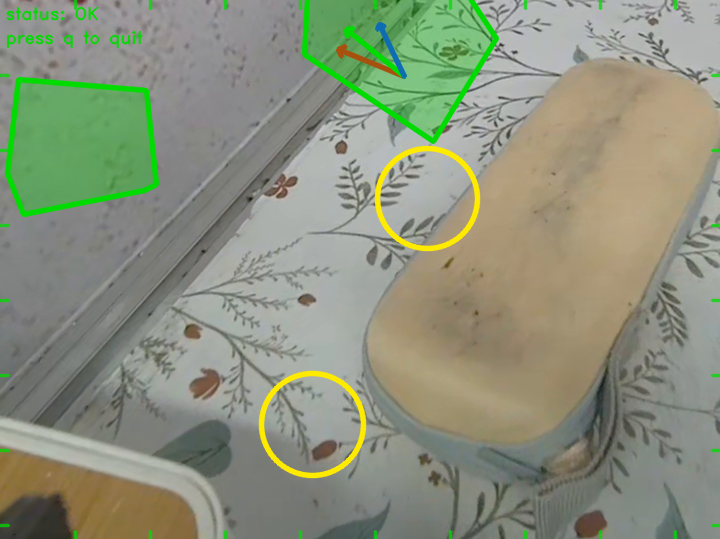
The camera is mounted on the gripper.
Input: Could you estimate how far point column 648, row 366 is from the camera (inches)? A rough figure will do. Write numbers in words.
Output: Ten inches.
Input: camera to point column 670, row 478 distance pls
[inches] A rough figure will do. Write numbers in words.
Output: Nine inches.
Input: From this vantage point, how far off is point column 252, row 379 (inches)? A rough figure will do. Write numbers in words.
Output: Eleven inches.
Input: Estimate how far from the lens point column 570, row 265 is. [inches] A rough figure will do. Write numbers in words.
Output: Nine inches.
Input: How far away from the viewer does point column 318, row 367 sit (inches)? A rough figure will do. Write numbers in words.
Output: Eleven inches.
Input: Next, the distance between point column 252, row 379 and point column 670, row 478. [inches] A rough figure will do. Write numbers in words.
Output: Six inches.
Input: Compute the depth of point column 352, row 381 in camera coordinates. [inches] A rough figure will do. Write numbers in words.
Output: Eleven inches.
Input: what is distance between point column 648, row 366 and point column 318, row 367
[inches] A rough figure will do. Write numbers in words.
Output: Five inches.
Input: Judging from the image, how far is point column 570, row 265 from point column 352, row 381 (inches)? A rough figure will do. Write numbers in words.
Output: Three inches.
